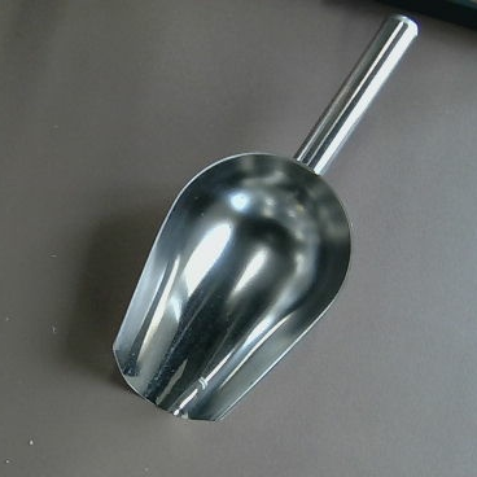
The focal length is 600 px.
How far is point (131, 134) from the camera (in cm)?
35.9
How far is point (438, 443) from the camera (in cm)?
34.3
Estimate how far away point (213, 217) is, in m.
0.328
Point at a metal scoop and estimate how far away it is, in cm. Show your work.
Pixel: (245, 268)
Edge pixels: (201, 171), (349, 245)
Apparent size = sqrt((349 - 201)^2 + (245 - 171)^2) = 165 px
Real size: about 8.6 cm
Depth = focal length * real size / apparent size = 600 * 8.6 / 165 = 31.3 cm
